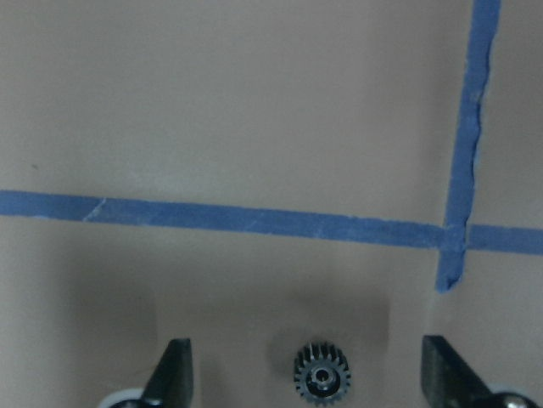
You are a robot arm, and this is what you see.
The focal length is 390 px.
Looking through the camera, the point at column 102, row 73 is about six inches away.
By my estimate, the point at column 167, row 340 is six inches from the camera.
The distance from the camera to the point at column 433, row 80 is six inches.
Straight-line distance, the point at column 167, row 340 to the point at column 433, row 80: six inches.
The depth of the point at column 323, row 212 is six inches.
The estimated depth of the point at column 7, row 212 from the camera is six inches.
As the crow flies, the point at column 102, row 73 to the point at column 323, row 212 is four inches.
